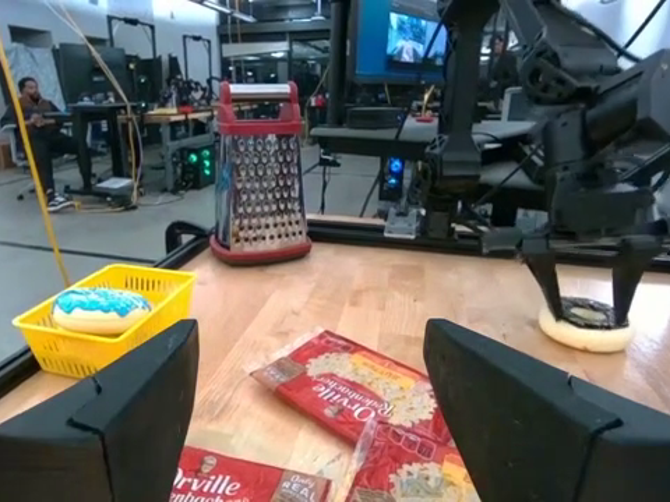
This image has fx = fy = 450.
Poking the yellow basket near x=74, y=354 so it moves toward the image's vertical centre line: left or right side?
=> Left
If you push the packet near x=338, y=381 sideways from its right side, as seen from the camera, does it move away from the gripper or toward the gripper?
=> Toward the gripper
